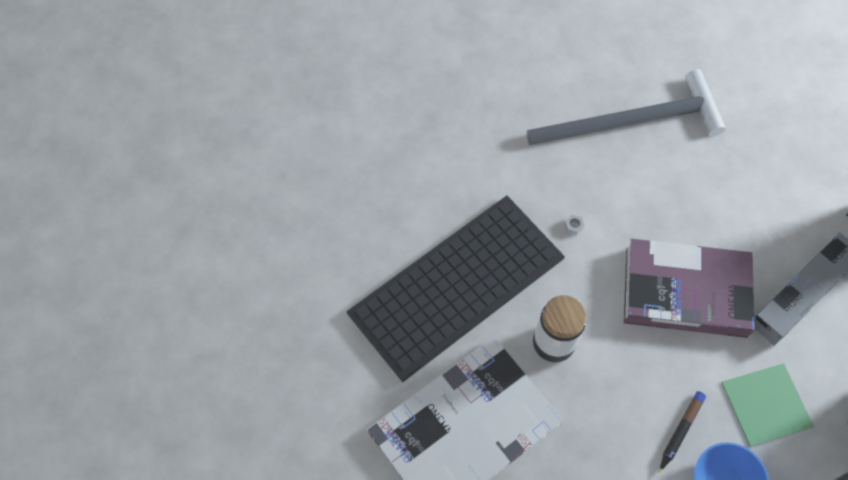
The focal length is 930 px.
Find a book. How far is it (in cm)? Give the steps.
Location: (689, 288)
Opposite edges: (625, 280), (753, 295)
Span in the image = √((753 - 625)² + (295 - 280)²) = 129 px
Physical span ≈ 18.0 cm
Distance = focal length · physical span / span in the image = 930 · 18.0 / 129 = 129.8 cm
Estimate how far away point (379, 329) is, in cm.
130.4
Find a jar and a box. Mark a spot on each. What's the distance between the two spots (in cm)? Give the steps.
Jar: pixel (559, 328), depth ≈ 120.1 cm
Box: pixel (803, 291), depth ≈ 130.8 cm
Gap in the image plane ≈ 36.1 cm
Depth gap = 130.8 - 120.1 = 10.7 cm
Total distance = √(gap in the image plane² + depth gap²) = √(36.1² + 10.7²) = 37.7 cm
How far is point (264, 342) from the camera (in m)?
1.313
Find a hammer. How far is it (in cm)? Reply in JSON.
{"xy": [640, 115], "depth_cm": 144.7}
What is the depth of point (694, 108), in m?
1.458
